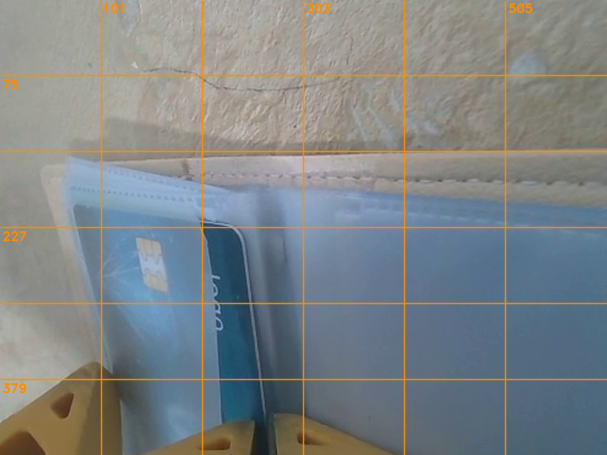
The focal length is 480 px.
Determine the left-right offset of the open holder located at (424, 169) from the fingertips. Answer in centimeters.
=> right: 2.1cm
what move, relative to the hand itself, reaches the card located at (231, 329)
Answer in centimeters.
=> left: 0.6cm, up: 2.3cm, forward: 0.4cm
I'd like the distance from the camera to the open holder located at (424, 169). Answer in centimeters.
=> approx. 6.3cm
